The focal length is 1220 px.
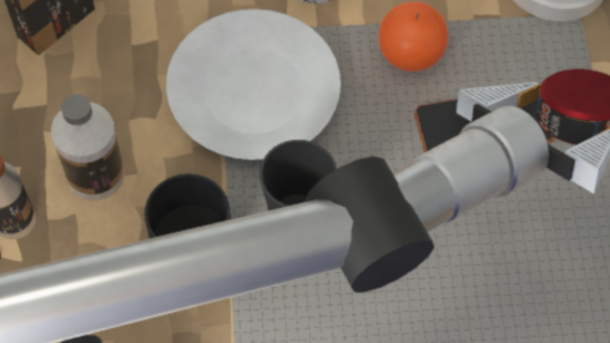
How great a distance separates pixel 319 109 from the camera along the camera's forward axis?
1.402 m

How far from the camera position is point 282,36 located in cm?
144.9

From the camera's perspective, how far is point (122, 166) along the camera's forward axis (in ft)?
4.455

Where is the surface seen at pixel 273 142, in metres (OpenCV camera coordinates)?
(-0.036, -0.033, 1.385)

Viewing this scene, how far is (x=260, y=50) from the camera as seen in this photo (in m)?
1.450

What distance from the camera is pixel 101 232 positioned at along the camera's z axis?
1.346 meters

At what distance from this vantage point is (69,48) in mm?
1452

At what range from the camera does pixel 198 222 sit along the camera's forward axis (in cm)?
134.8

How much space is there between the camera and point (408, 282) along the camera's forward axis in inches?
52.18

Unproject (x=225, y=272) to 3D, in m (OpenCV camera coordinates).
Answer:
(-0.059, 0.075, 0.902)

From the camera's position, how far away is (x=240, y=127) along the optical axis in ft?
4.600

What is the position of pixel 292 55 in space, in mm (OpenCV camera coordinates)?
(-15, -138, 1444)
